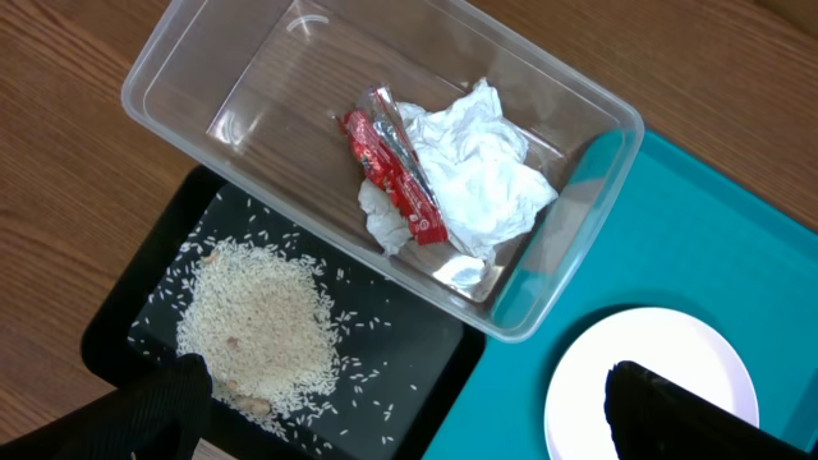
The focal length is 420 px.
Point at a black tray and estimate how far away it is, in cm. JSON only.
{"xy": [430, 346], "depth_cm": 36.2}
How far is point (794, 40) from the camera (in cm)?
40.7
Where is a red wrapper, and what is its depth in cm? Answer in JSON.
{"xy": [373, 125], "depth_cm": 32.2}
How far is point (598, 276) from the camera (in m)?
0.376
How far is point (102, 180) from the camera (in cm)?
35.7
